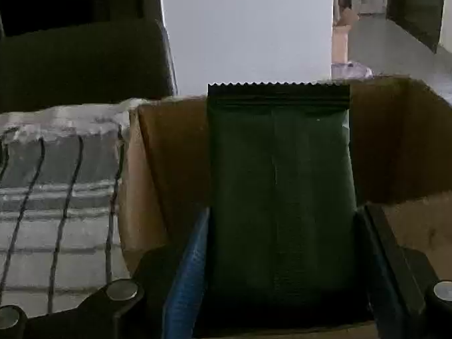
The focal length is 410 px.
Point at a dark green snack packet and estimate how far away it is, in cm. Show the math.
Pixel: (283, 191)
Edge pixels: (212, 206), (355, 205)
Size in pixels = sqrt((355 - 212)^2 + (206 - 205)^2) = 143 px
Actual size: about 4.3 cm
Depth = focal length * actual size / size in pixels = 410 * 4.3 / 143 = 12.3 cm
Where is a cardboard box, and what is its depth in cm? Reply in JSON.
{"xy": [423, 161], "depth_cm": 32.7}
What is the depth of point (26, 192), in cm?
41.7
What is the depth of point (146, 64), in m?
0.656
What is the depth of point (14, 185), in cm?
42.7
